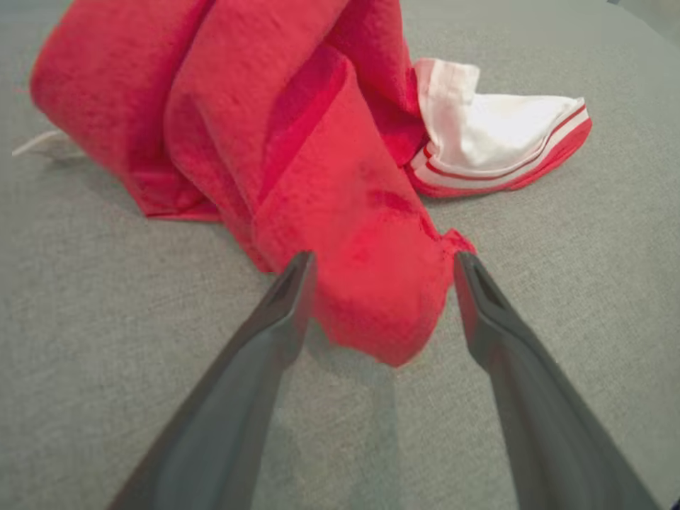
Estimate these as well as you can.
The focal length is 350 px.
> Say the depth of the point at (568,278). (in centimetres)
around 21.3cm
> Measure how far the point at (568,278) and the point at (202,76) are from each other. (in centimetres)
around 23.0cm
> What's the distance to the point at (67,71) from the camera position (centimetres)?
around 12.5cm
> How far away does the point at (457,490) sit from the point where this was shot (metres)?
around 0.163m
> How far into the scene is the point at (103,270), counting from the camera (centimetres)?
around 17.0cm
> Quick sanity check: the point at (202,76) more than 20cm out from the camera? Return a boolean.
false
